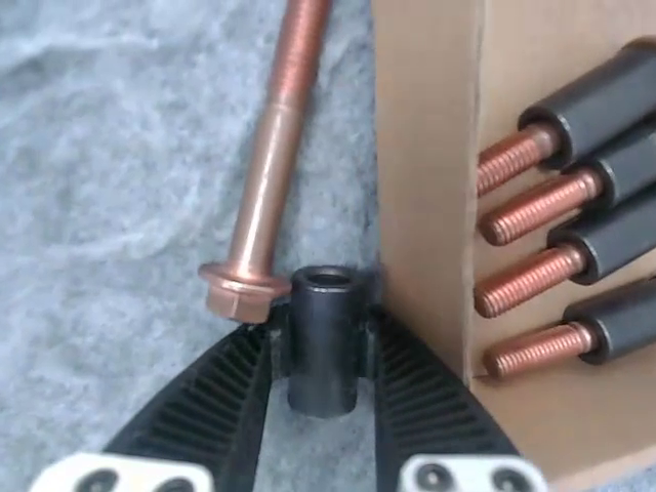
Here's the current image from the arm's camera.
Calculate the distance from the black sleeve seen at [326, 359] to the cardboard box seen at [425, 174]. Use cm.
Around 5.1 centimeters.

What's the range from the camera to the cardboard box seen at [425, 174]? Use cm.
Around 10.1 centimeters.

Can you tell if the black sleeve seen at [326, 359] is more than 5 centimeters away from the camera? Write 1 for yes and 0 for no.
1

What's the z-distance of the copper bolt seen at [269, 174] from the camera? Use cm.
Around 10.6 centimeters.

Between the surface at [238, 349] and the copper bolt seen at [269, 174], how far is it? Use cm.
Around 4.1 centimeters.

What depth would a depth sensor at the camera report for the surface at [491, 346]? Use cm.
Around 15.2 centimeters.

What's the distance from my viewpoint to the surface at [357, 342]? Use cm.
Around 11.9 centimeters.

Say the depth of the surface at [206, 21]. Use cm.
Around 10.5 centimeters.

